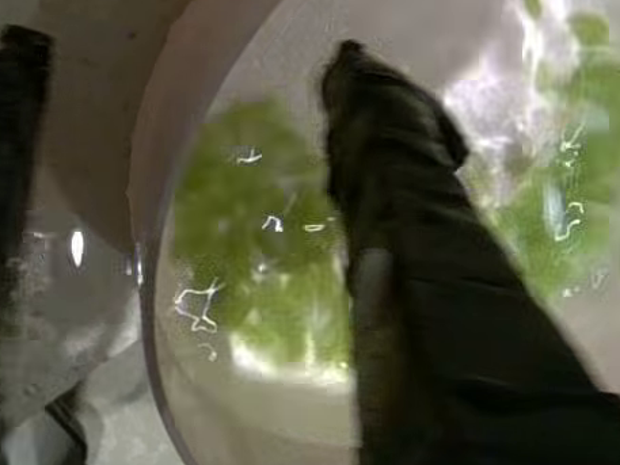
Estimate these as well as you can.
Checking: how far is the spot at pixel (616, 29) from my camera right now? 7.4 inches or so.
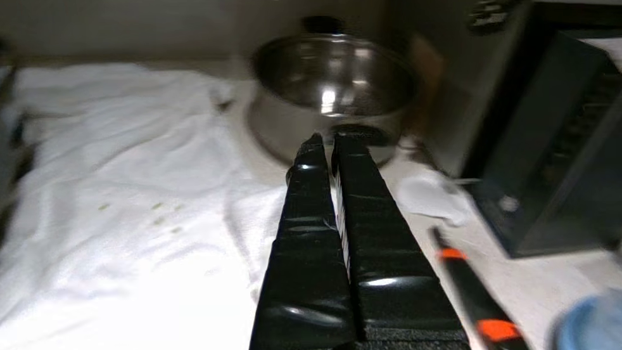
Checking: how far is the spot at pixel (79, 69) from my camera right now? 26.5 inches or so.
